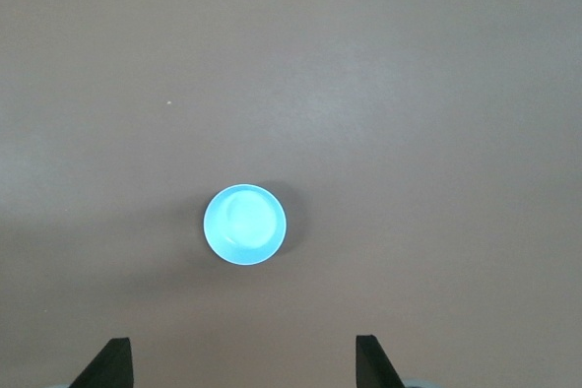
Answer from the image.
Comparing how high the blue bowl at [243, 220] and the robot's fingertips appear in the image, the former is higher.
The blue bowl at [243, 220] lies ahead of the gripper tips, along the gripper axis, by 17 inches.
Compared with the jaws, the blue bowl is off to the left.
